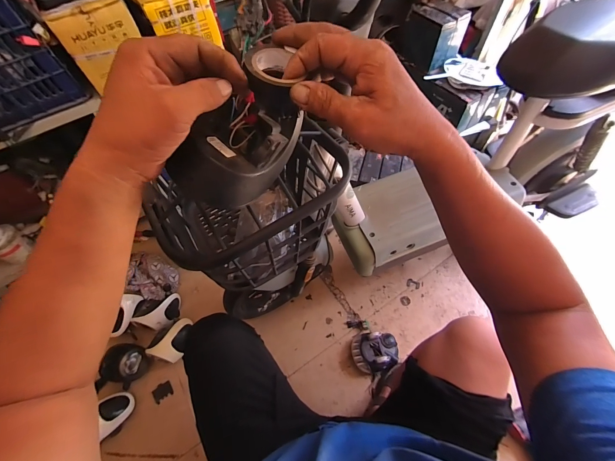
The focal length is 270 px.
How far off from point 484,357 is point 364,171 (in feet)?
2.65

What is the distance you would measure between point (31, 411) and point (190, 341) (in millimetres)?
315

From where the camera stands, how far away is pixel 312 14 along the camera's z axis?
1.113ft

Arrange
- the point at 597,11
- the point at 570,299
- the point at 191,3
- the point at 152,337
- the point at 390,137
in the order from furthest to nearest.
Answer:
the point at 152,337 → the point at 191,3 → the point at 597,11 → the point at 570,299 → the point at 390,137

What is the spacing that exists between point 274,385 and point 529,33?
0.88 meters

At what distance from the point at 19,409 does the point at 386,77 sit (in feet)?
1.33

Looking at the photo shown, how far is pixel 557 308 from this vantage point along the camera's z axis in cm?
28.2

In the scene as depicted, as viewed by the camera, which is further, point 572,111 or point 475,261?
point 572,111

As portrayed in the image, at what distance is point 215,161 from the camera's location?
0.869 feet

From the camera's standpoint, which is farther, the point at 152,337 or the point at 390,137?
the point at 152,337

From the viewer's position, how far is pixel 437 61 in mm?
1120

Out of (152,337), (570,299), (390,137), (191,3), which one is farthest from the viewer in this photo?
(152,337)

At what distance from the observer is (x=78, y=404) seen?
25.3 centimetres

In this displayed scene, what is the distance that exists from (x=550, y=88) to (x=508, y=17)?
886mm

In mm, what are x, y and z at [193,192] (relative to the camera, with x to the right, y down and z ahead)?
(-115, -38, 276)

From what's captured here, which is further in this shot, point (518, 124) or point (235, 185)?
point (518, 124)

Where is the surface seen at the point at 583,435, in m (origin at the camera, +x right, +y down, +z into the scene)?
(0.200, 0.149, 0.198)

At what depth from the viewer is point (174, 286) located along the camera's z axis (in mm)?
1053

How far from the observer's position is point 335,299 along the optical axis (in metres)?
1.02

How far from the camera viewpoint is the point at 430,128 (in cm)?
23.7

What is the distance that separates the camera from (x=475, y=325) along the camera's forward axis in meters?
0.50

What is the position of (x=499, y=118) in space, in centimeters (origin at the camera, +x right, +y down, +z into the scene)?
(95.4, -55.9, 135.6)

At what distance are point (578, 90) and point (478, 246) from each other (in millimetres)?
547
